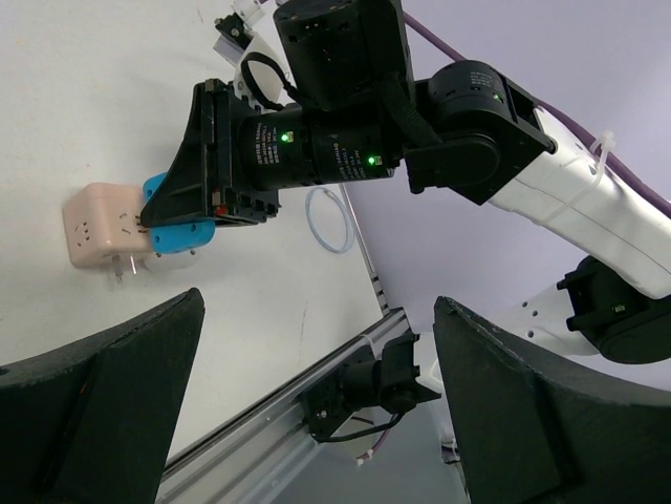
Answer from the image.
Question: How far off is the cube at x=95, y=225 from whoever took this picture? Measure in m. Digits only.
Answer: 0.326

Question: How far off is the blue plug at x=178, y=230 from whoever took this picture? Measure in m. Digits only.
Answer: 0.329

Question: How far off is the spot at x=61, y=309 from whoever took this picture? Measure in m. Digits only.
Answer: 0.330

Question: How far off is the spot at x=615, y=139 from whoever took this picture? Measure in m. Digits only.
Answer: 0.628

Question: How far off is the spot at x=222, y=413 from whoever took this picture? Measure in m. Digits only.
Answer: 0.428

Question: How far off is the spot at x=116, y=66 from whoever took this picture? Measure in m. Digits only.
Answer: 0.445

